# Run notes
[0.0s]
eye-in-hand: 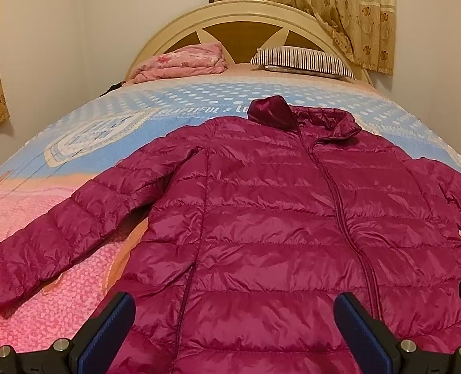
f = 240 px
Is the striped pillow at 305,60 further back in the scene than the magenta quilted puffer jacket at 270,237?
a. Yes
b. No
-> a.
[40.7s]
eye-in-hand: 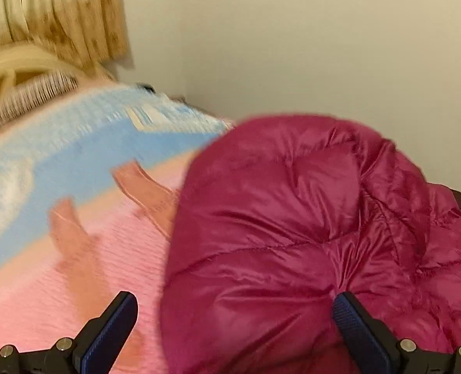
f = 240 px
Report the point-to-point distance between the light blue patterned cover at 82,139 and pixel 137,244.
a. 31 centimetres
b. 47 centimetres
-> b.
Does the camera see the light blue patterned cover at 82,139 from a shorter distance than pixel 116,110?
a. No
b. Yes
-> b.
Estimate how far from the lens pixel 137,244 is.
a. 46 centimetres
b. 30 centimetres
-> b.
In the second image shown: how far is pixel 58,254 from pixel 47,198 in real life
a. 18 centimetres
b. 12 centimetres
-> a.
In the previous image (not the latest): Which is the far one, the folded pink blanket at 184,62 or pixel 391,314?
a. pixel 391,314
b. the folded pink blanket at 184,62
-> b.
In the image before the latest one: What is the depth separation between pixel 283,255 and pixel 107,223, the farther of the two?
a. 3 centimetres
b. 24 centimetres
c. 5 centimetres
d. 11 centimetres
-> c.
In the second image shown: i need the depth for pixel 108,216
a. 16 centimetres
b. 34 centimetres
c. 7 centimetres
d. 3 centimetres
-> b.
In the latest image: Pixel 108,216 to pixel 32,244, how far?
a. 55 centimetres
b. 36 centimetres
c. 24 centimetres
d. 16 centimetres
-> d.
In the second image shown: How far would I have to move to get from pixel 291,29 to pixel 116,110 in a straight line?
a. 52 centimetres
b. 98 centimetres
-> b.
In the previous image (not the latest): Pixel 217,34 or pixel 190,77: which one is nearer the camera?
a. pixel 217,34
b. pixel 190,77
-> b.
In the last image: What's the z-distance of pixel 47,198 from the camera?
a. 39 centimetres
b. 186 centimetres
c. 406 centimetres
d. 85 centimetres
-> a.
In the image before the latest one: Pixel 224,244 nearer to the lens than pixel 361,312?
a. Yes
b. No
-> b.
